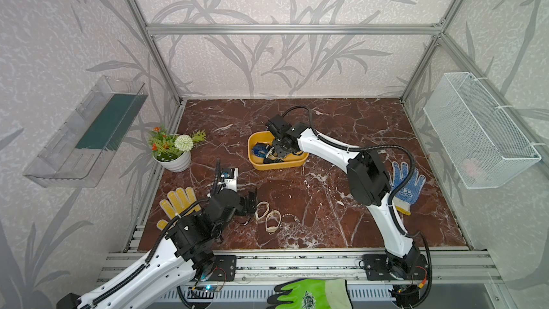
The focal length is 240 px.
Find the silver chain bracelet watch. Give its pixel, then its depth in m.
(296, 218), 0.844 m
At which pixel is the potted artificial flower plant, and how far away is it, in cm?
(173, 153), 90.1 cm
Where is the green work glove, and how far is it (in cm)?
(301, 295), 69.0 cm
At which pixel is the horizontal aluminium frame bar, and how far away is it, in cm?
(413, 29), 95.6 cm
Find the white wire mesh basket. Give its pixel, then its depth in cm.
(477, 148), 79.9 cm
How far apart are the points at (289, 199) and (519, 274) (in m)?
0.70
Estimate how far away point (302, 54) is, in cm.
108.0
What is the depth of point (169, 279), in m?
0.58
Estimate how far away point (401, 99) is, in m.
1.25
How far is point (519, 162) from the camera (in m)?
0.60
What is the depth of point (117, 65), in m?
0.83
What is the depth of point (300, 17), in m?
0.95
